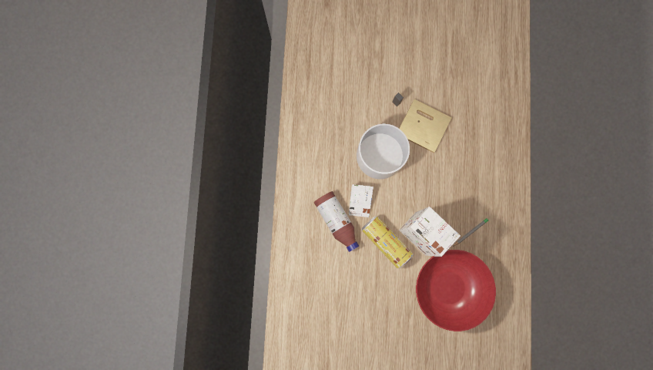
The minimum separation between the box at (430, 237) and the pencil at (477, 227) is 33 mm.
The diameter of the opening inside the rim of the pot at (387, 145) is 115 mm.
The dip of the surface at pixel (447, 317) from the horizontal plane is 47°.
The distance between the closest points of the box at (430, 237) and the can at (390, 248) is 19 mm.
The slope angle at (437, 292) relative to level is 2°.
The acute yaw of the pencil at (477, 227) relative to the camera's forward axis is 51°.
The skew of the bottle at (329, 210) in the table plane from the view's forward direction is 33°.
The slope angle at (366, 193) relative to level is 31°.
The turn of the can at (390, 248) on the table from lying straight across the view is 47°.
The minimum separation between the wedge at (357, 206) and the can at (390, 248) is 10 mm.
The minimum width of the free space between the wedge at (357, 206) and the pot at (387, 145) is 28 mm.
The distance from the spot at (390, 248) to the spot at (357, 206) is 134 mm.
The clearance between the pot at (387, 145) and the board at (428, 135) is 11 mm.
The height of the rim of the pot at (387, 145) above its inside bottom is 83 mm.
